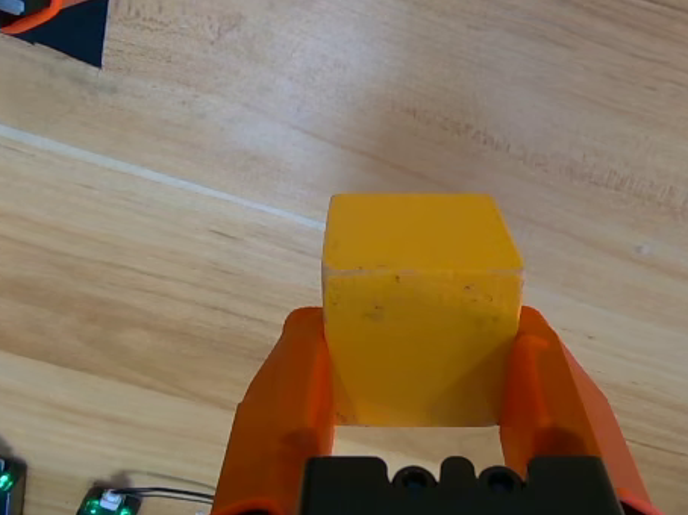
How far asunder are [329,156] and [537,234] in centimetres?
7.5

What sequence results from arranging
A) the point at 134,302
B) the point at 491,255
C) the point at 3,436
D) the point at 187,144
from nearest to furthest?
the point at 491,255, the point at 187,144, the point at 134,302, the point at 3,436

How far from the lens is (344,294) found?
0.402 ft

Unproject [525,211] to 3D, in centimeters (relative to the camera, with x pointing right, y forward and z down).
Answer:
(6.1, 19.8, -1.6)

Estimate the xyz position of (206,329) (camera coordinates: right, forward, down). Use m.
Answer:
(-0.052, 0.228, 0.028)

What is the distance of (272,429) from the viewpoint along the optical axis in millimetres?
104

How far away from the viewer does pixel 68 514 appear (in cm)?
27.8

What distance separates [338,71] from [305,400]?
0.367 feet

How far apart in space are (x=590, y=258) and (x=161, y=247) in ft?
0.496

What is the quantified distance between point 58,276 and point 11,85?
67 millimetres

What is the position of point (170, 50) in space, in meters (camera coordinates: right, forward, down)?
(-0.052, 0.186, -0.062)

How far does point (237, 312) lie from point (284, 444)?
0.128 metres

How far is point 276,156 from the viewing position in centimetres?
19.8

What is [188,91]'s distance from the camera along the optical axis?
0.191 meters

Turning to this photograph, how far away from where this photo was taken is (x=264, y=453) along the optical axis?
9.9 cm

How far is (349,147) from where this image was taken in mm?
194

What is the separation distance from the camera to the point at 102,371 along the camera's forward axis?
0.241 m

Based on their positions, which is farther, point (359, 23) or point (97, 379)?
point (97, 379)

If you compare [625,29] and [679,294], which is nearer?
[625,29]

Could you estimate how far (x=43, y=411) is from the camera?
9.91 inches

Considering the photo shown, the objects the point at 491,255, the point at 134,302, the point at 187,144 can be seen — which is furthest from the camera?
the point at 134,302

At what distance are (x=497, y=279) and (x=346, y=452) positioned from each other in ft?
0.506

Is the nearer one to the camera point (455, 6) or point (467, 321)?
point (467, 321)
